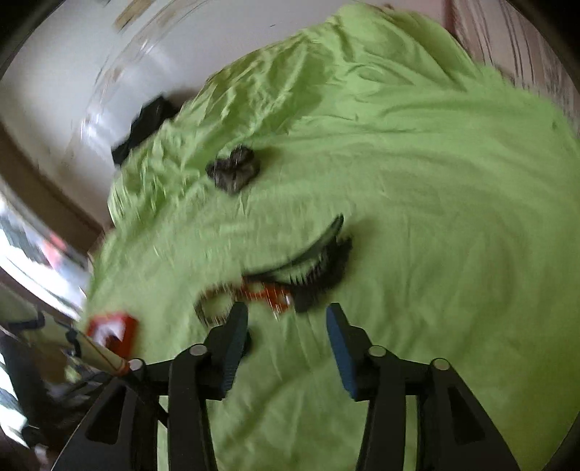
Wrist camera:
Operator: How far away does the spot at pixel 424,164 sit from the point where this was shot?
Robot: 0.197 m
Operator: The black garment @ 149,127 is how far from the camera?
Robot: 0.550 m
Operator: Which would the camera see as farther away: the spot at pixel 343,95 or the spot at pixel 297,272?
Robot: the spot at pixel 343,95
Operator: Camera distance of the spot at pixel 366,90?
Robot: 0.253 m
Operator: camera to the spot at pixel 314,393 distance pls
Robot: 0.144 m
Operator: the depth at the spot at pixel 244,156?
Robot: 0.347 m
